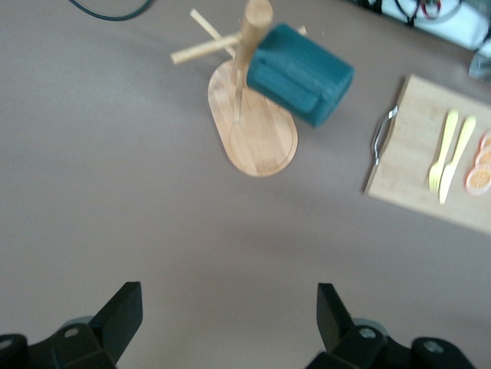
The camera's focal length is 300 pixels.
**Question:** In tool terms, how much left/right and up/down until the tool tip points at the cup at x=303, y=74?
A: 7 cm to the left, 16 cm down B: 7 cm to the right, 16 cm down C: 7 cm to the right, 16 cm up D: 7 cm to the left, 16 cm up
**Answer:** C

**Question:** How far away does the cup at x=303, y=74 sit from the point where this was shot?
A: 60 cm B: 15 cm C: 30 cm
**Answer:** C

